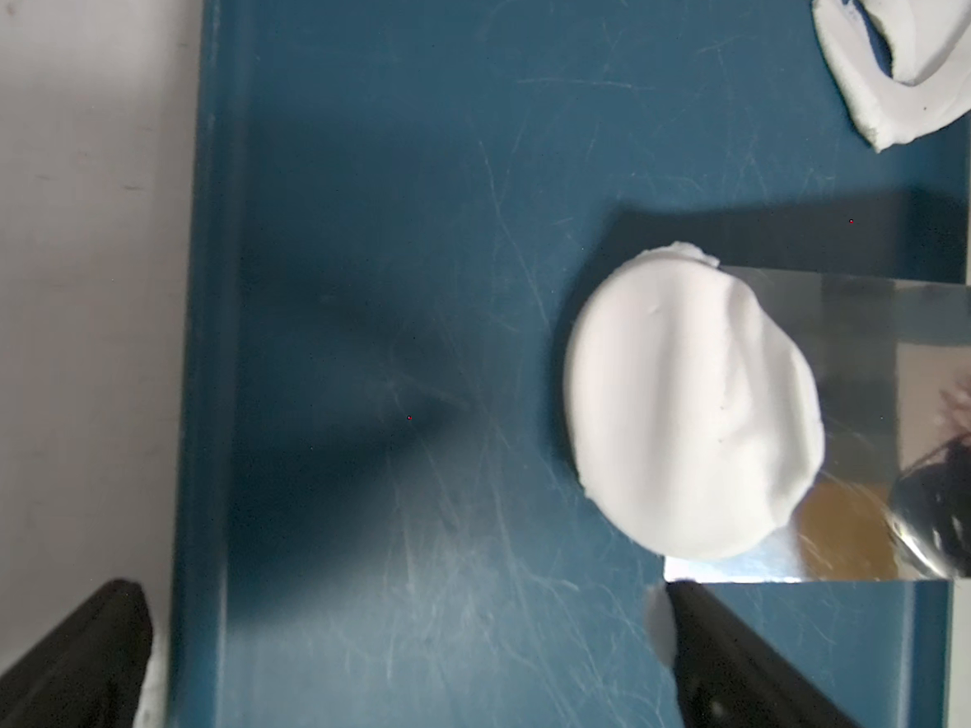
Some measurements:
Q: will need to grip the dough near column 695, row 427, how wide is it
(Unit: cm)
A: 6.3
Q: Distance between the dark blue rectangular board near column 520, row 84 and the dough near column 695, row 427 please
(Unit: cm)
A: 8.9
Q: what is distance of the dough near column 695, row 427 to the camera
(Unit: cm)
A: 13.5
